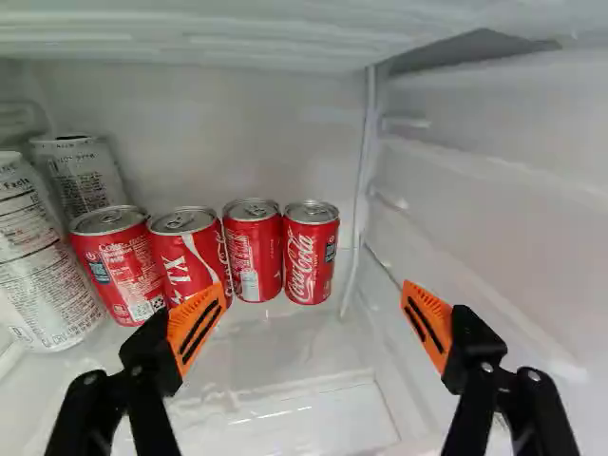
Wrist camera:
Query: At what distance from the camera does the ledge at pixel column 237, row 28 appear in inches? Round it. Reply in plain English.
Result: The distance from the camera to the ledge at pixel column 237, row 28 is 5 inches.
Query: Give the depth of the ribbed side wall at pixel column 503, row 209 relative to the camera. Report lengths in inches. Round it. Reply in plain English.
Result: The distance from the camera to the ribbed side wall at pixel column 503, row 209 is 6 inches.
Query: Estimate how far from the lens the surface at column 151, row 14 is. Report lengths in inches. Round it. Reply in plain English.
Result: The distance between the lens and the surface at column 151, row 14 is 4 inches.
